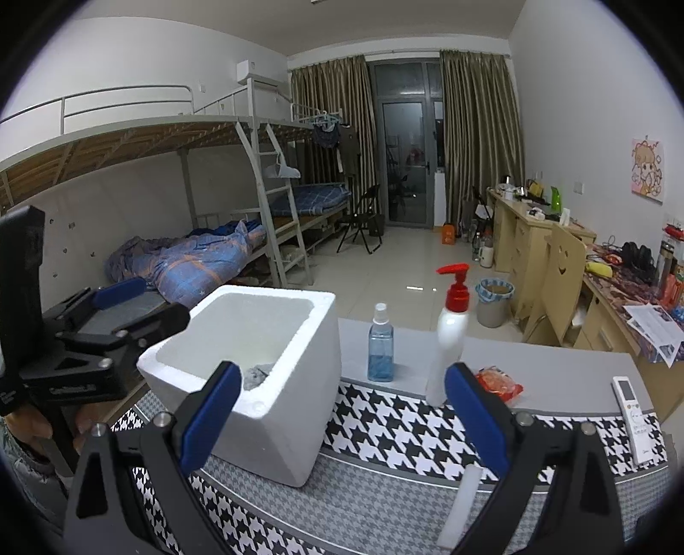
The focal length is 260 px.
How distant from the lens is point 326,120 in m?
2.563

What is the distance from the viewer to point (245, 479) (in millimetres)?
239

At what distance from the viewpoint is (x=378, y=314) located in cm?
34.0

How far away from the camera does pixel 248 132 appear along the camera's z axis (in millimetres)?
1754

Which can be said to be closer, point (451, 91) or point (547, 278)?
point (547, 278)

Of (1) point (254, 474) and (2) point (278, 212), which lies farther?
(2) point (278, 212)

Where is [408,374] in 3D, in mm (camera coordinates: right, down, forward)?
(103, 131, 389)

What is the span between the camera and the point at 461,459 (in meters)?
0.246

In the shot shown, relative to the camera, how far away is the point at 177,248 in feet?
4.759

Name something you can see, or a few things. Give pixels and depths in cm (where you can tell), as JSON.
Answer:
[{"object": "white stick", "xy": [460, 508]}, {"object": "box", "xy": [299, 384], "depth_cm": 21.1}, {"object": "grey cloth", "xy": [257, 376]}, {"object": "white remote", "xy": [633, 414]}, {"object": "blue spray bottle", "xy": [381, 346], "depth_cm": 35.4}, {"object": "orange packet", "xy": [498, 382], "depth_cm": 31.4}]

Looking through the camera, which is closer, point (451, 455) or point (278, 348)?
point (451, 455)

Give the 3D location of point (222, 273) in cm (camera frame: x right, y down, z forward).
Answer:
(-68.1, -10.1, 137.4)

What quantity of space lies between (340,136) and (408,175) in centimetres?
128.5

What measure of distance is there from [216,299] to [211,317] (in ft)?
0.083

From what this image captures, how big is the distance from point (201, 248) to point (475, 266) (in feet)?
8.106

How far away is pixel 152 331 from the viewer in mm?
116

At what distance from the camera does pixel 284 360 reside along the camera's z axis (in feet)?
0.687

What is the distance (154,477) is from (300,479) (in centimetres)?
23.6
